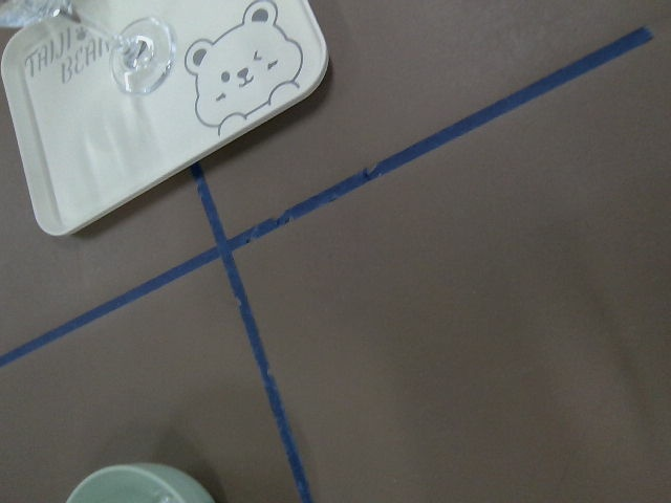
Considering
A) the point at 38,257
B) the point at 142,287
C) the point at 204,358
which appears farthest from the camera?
the point at 38,257

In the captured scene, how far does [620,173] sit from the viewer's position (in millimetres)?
294

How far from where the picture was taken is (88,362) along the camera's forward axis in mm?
426

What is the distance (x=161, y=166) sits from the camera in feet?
1.358

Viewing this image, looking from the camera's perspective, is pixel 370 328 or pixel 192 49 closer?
pixel 370 328

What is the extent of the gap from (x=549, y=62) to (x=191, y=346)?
0.332 m

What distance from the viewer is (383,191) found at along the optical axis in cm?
34.5

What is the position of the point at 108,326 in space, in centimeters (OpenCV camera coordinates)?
(-19.9, 6.7, 42.2)

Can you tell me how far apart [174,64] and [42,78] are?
162mm

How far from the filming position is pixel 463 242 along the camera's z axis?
322 millimetres

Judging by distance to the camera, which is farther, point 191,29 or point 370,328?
point 191,29

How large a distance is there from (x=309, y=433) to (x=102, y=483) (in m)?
0.156

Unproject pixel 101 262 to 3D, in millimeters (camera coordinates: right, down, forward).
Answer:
(-209, 11, 431)

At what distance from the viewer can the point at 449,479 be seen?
0.312 meters

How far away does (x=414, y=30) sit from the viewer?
0.348 meters

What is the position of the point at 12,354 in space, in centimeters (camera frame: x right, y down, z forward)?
(-30.9, 10.0, 46.0)

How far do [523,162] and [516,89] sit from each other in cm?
5.0

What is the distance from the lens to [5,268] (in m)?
0.473

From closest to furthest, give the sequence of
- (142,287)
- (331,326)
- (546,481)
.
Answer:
(546,481)
(331,326)
(142,287)

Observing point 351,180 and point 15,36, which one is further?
point 15,36

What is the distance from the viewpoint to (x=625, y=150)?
0.964ft

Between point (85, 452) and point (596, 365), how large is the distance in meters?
0.408

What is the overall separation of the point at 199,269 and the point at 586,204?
285 mm
